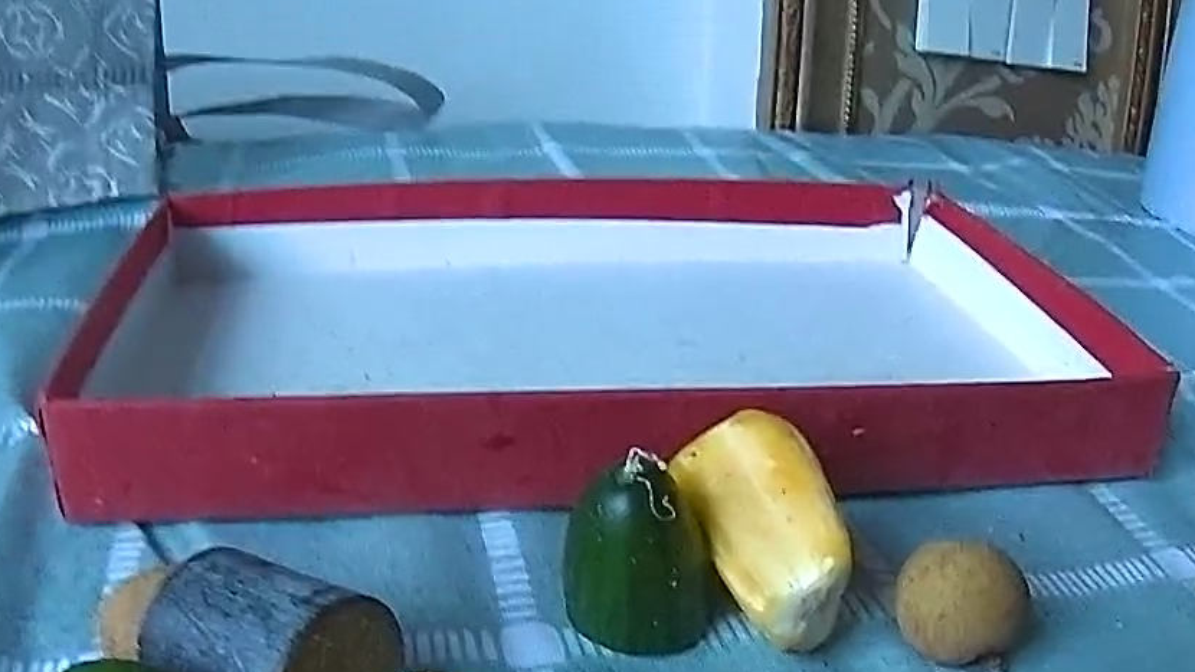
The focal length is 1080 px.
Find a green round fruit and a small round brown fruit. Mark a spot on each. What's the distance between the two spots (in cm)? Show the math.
Green round fruit: pixel (634, 571), depth: about 20.9 cm
Small round brown fruit: pixel (962, 605), depth: about 20.6 cm
Offset across the image: about 7.0 cm
Depth offset = 20.9 - 20.6 = 0.3 cm
Total distance = sqrt(offset across the image^2 + depth offset^2) = sqrt(7.0^2 + 0.3^2) = 7.0 cm
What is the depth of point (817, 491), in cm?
21.2
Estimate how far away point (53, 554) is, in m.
0.247
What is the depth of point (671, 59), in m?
0.797
